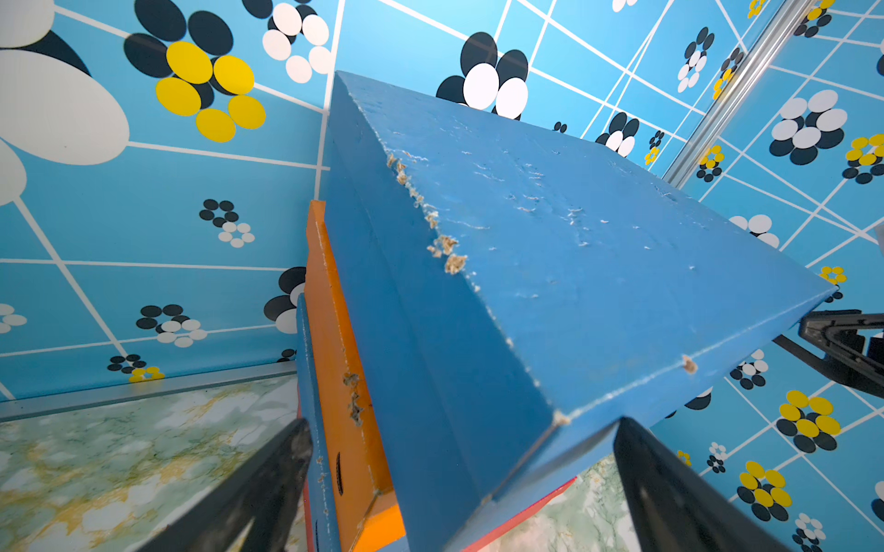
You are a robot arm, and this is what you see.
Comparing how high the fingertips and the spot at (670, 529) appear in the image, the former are higher.
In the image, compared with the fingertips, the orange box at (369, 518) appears lower.
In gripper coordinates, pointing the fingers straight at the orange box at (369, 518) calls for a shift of 45 millimeters left and 95 millimeters down.
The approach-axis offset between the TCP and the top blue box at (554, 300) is 29 millimeters.
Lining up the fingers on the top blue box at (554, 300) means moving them 34 millimeters right and 27 millimeters up.
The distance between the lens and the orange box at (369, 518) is 159 millimeters.
